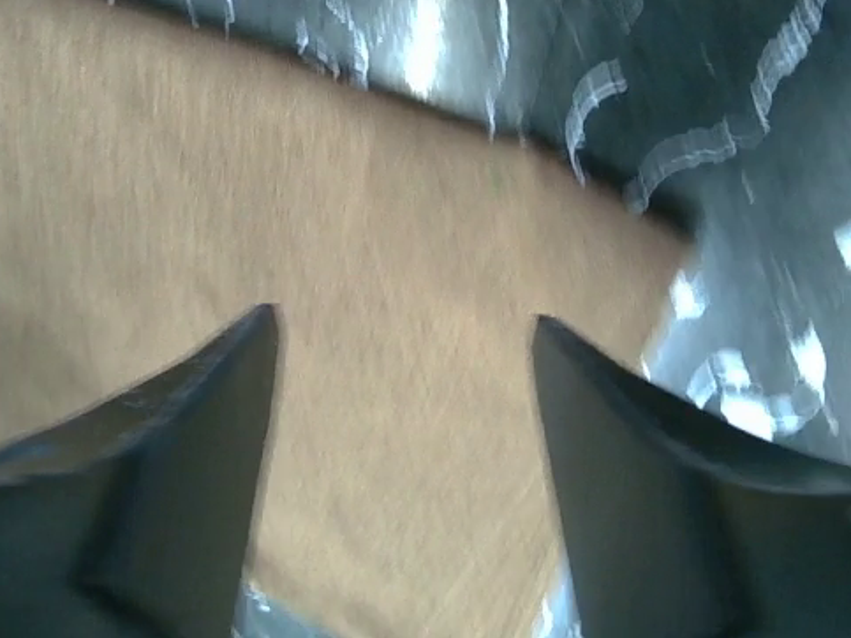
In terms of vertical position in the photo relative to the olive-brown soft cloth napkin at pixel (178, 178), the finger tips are further down.
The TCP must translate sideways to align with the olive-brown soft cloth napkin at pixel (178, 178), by 8.1 centimetres to the left.
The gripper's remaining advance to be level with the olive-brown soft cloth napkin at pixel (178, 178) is 9.6 centimetres.
